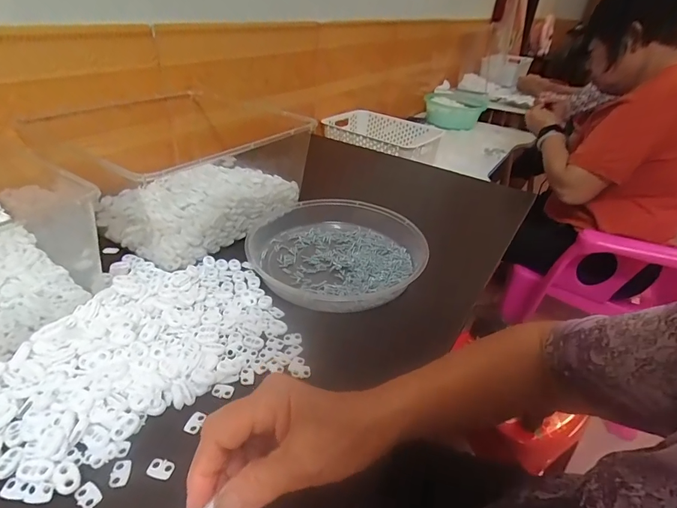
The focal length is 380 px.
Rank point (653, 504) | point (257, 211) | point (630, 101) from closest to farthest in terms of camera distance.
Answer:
point (653, 504), point (257, 211), point (630, 101)

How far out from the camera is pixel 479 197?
33.71 inches

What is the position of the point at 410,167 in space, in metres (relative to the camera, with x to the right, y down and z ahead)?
(0.164, -0.197, 0.875)

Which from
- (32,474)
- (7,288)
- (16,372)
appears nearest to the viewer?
(32,474)

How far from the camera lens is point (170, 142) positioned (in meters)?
0.75

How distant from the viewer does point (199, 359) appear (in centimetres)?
35.7

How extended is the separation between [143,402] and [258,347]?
0.11 metres

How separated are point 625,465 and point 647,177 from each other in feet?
3.17

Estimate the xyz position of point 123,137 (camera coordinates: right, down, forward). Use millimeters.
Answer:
(-382, -207, 679)

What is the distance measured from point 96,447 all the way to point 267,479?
169 millimetres

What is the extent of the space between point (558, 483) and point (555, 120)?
3.823 feet

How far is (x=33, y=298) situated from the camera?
0.42 meters

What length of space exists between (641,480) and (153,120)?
2.652 feet

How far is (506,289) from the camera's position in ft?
3.57

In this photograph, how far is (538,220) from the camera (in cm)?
115.6

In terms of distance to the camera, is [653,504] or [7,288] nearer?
[653,504]

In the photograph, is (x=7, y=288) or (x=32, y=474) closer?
(x=32, y=474)

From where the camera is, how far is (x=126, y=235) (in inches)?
20.77

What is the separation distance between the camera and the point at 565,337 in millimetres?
310

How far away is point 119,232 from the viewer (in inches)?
21.27

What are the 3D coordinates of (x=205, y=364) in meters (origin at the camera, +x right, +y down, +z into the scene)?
(-0.123, 0.103, 0.355)

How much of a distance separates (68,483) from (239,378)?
140 millimetres

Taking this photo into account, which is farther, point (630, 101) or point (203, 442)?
point (630, 101)
